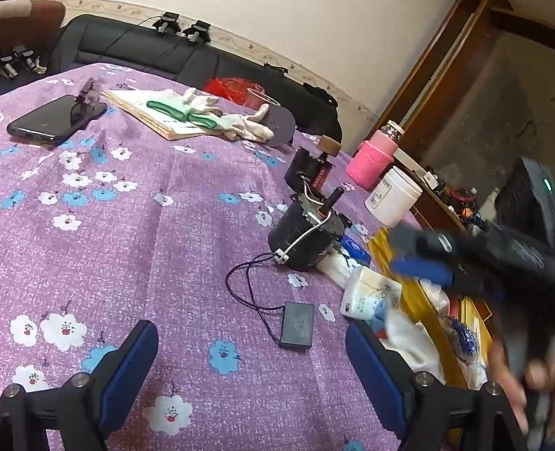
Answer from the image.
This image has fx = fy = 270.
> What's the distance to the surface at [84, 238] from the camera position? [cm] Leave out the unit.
15.2
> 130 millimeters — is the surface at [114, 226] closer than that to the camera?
No
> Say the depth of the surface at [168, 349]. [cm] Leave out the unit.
13.2
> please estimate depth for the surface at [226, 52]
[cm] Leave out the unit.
133.0
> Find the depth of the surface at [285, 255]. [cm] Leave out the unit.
23.9
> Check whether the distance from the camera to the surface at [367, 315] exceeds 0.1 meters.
Yes
